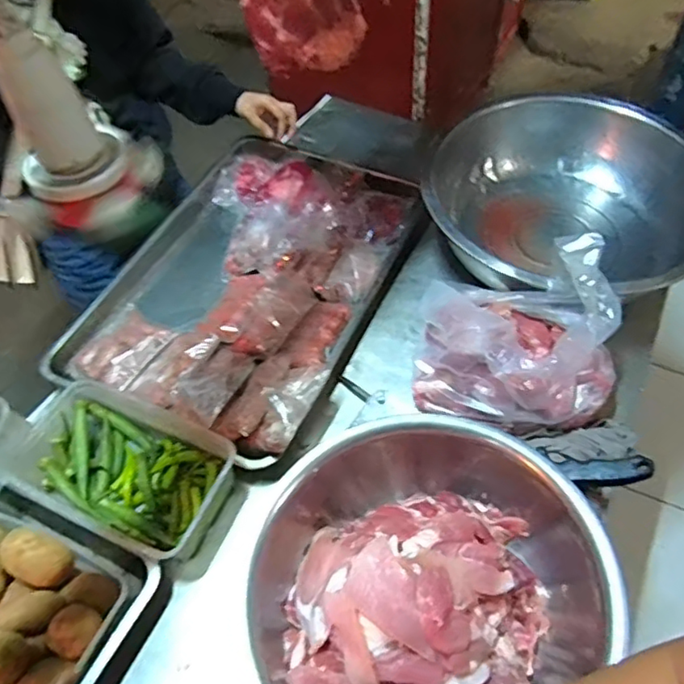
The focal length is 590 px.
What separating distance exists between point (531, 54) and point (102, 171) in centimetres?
229.1

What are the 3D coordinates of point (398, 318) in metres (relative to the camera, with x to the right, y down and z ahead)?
(0.088, -0.036, 0.916)

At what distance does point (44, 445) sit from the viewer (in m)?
0.757

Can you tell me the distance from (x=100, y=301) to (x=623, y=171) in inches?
34.91

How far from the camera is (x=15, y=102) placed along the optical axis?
45.0 centimetres

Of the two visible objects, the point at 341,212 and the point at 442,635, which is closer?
the point at 442,635

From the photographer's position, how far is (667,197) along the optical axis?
0.948 meters

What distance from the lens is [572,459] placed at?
0.694 meters

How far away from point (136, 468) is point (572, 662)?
56.9cm

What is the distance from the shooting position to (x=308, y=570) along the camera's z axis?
66.4cm

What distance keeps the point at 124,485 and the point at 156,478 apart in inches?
1.74

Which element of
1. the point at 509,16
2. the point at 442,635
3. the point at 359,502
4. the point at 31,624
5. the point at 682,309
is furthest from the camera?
the point at 509,16

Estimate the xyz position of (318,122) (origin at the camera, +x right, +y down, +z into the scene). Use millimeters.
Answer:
(-47, -456, 1250)

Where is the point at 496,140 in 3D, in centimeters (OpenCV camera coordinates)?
(26.9, -34.9, 103.0)

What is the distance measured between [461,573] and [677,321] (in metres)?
1.379

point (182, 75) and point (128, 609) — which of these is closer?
point (128, 609)

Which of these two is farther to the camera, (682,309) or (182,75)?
(682,309)

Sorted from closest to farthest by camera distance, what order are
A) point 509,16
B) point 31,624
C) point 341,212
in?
1. point 31,624
2. point 341,212
3. point 509,16

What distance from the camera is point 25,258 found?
3.594ft

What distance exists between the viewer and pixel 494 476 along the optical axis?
28.16 inches

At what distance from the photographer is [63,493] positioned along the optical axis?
29.59 inches

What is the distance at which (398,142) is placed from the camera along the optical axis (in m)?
1.084

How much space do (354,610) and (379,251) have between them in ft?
1.817
